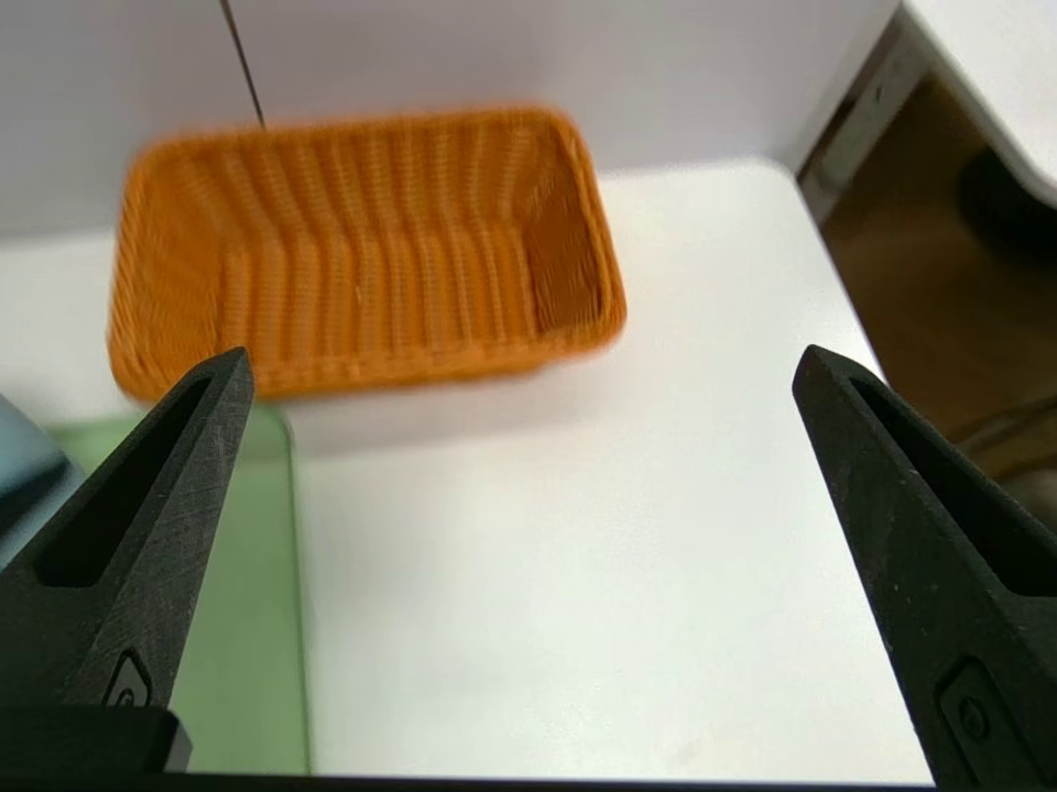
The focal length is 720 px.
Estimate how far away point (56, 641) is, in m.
0.066
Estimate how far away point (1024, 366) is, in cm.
137.2
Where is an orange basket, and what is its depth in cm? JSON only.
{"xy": [372, 249], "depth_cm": 53.6}
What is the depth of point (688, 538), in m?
0.446
